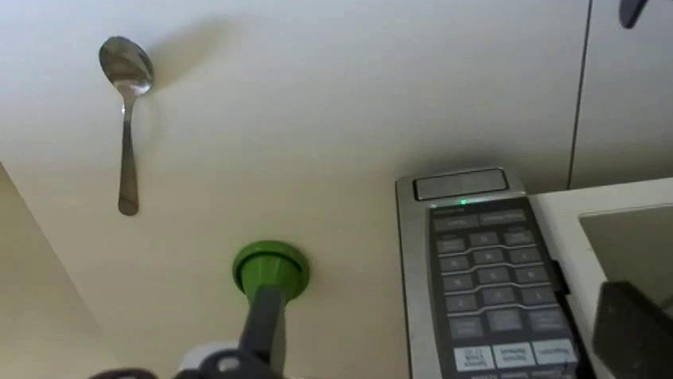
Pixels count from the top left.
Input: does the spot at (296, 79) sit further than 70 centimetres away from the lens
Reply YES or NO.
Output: NO
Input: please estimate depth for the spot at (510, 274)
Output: About 33.8 centimetres from the camera.
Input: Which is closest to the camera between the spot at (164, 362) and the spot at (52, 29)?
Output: The spot at (52, 29) is closer to the camera.
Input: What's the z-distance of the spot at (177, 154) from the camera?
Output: The spot at (177, 154) sits about 46.7 centimetres away.
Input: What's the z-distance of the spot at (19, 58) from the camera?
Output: Roughly 42.8 centimetres.
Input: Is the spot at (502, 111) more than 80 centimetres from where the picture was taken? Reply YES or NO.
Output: NO
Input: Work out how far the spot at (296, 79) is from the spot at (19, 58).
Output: roughly 20.1 centimetres
